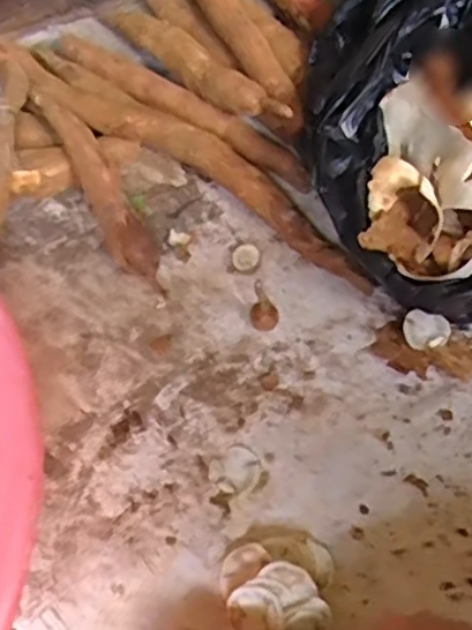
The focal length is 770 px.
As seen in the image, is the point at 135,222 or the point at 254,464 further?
the point at 135,222

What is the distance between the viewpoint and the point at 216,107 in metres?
0.59

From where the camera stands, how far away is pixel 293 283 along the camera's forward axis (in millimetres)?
548

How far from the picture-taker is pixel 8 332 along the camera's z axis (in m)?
0.42

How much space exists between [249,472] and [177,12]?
0.40 m

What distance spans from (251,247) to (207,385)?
0.11 metres

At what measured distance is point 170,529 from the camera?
476 millimetres

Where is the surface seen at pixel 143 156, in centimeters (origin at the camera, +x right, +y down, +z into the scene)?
(-7.4, -12.7, 61.6)

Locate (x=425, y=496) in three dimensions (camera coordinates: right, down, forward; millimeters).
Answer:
(113, 107, 466)

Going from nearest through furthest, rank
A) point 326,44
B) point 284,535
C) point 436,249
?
point 284,535 → point 436,249 → point 326,44

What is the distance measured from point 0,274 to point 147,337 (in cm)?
12.5

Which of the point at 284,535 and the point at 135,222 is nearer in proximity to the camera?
the point at 284,535

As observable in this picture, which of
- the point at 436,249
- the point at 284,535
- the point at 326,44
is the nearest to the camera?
the point at 284,535

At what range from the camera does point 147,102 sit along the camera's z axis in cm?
61.8

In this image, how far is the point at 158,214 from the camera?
1.933 ft

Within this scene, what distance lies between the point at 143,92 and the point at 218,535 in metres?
0.35

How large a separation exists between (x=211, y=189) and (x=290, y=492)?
24.3cm

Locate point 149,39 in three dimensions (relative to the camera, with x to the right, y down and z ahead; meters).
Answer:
(-0.072, -0.226, 0.622)

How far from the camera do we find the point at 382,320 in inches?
20.70

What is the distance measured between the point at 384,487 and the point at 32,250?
11.99 inches

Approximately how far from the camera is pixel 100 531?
48.2cm

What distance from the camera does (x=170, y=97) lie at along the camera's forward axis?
23.98 inches

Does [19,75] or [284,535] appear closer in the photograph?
[284,535]
